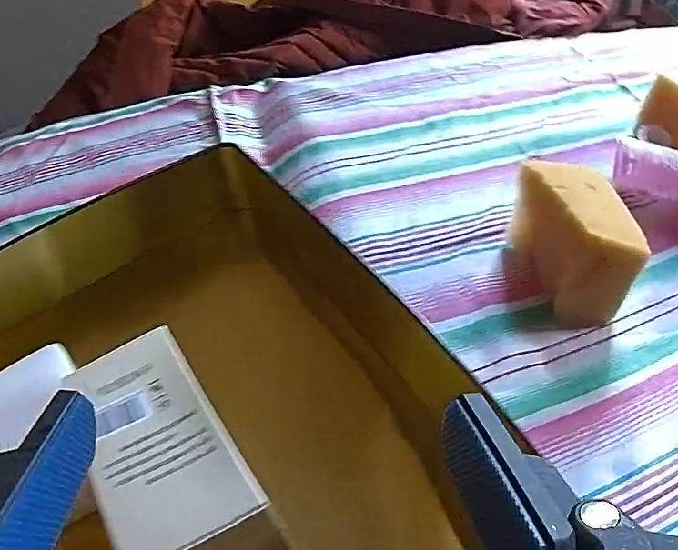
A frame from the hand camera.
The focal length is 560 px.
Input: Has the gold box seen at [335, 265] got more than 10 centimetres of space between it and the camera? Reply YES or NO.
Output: YES
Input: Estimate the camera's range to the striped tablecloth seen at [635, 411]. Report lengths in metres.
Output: 0.233
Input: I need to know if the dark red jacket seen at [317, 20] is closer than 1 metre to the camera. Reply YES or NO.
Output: YES
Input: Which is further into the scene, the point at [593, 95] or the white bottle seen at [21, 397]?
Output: point at [593, 95]
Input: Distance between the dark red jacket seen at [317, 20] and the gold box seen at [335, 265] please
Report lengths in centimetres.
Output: 40.6
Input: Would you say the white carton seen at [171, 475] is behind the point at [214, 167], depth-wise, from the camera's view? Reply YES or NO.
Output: NO
